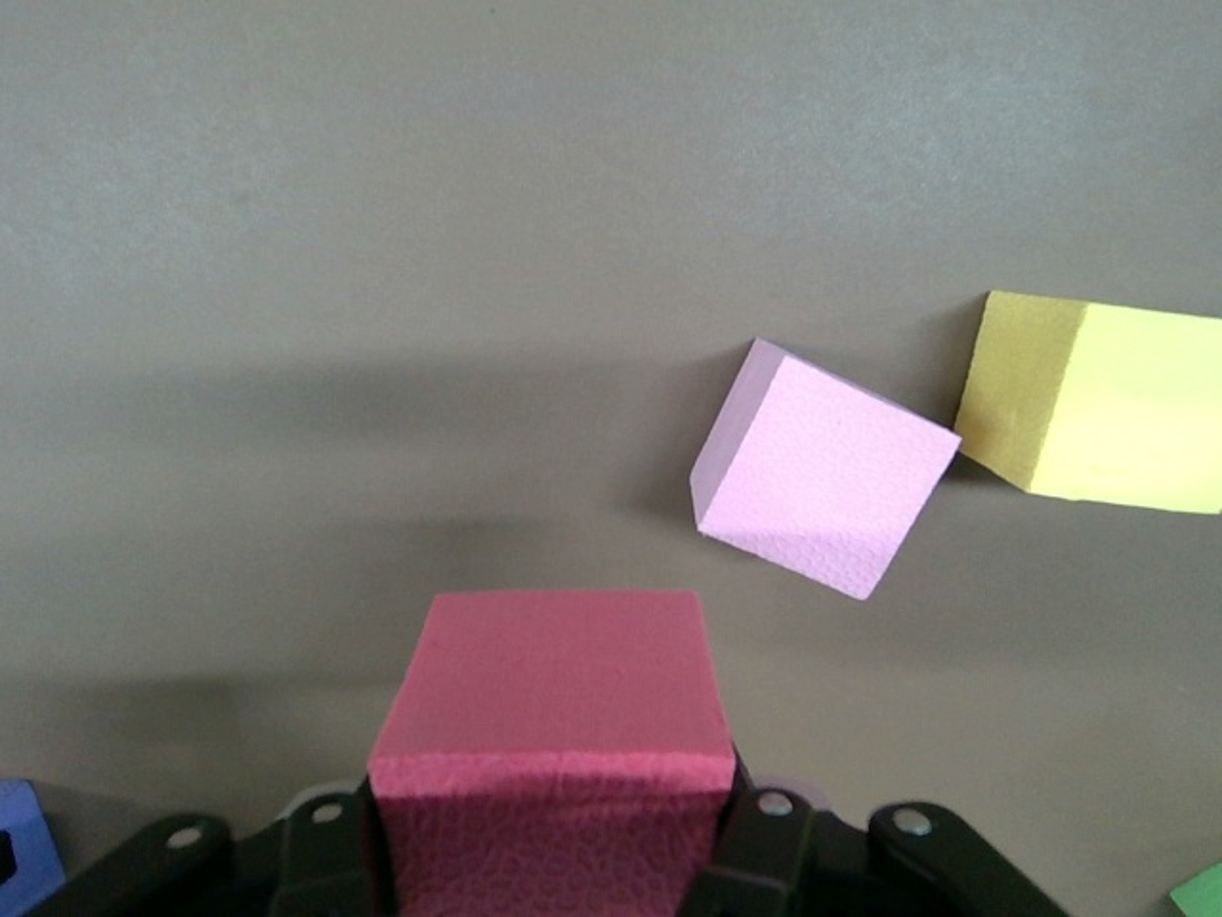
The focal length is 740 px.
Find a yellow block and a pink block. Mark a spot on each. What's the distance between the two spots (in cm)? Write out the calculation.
Yellow block: pixel (1100, 402), depth ≈ 21.7 cm
Pink block: pixel (823, 467), depth ≈ 22.3 cm
Gap in the image plane ≈ 8.4 cm
Depth gap = 22.3 − 21.7 = 0.6 cm
Straight-line distance = √(gap in the image plane² + depth gap²) = √(8.4² + 0.6²) = 8.4 cm
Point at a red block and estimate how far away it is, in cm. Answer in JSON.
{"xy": [554, 688], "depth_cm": 13.2}
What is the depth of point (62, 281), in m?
0.282
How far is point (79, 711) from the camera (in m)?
0.334
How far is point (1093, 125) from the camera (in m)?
0.251
